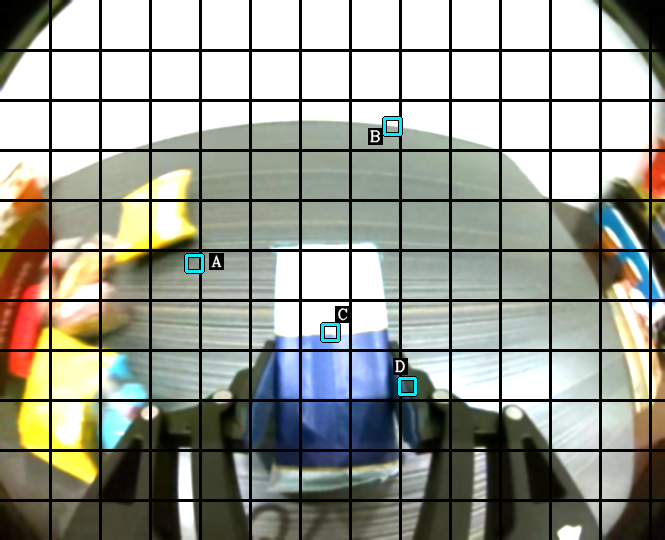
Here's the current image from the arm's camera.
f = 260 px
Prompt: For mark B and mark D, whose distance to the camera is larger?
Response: mark B

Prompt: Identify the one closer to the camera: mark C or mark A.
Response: mark C

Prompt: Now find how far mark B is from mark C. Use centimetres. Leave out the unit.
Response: 33.5

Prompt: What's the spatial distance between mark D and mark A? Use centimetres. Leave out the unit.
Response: 16.0

